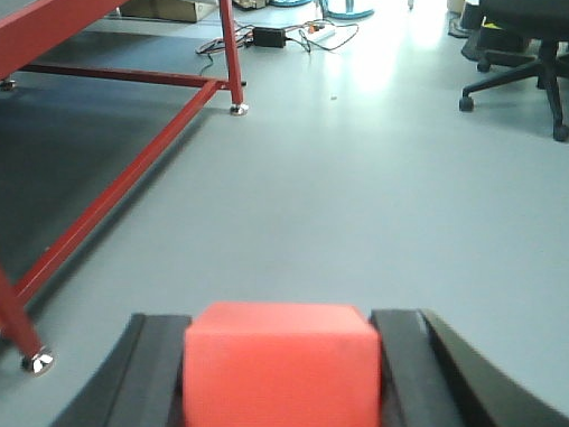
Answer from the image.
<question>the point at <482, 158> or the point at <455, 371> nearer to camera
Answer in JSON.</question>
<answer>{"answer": "point at <455, 371>"}</answer>
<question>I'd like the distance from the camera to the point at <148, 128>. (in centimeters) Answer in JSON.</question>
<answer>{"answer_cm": 227}</answer>
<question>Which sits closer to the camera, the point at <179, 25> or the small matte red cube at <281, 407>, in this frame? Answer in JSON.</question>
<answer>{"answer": "small matte red cube at <281, 407>"}</answer>
